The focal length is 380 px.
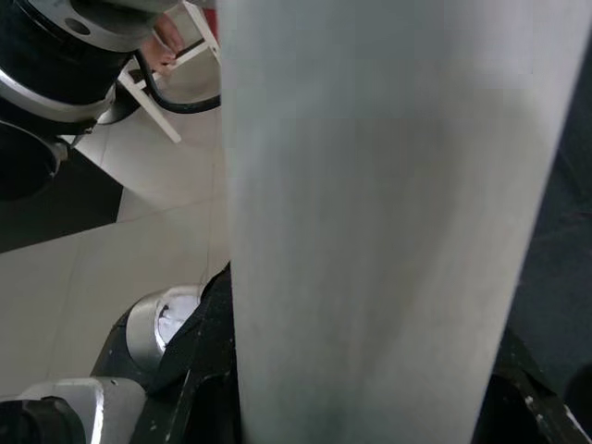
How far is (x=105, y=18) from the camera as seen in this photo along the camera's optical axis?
0.159m

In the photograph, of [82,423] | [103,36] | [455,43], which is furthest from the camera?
[82,423]

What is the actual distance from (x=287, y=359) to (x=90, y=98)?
0.204 m

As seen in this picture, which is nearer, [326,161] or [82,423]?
[326,161]

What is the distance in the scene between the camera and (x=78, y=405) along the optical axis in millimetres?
271

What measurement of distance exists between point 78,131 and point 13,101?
0.128ft

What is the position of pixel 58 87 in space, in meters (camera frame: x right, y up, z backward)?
(-0.122, 0.066, -0.185)

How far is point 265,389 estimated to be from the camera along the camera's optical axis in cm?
5.7

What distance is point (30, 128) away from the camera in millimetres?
198

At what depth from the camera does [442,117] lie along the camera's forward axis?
1.74 inches

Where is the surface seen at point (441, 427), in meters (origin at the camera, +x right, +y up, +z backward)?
(0.022, -0.032, -0.056)

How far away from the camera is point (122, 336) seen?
0.355 metres

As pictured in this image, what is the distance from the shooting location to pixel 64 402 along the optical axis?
0.878ft

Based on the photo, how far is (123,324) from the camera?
36.3cm

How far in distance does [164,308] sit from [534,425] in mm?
343

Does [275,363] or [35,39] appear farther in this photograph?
[35,39]

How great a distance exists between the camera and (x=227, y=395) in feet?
0.198

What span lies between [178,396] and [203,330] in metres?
0.012

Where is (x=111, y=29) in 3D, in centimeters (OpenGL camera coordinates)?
(-8.3, 8.3, -16.1)

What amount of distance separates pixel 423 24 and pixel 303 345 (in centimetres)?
4.4

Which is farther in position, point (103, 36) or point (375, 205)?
point (103, 36)

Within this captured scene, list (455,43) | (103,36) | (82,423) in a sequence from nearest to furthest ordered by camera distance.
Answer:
1. (455,43)
2. (103,36)
3. (82,423)
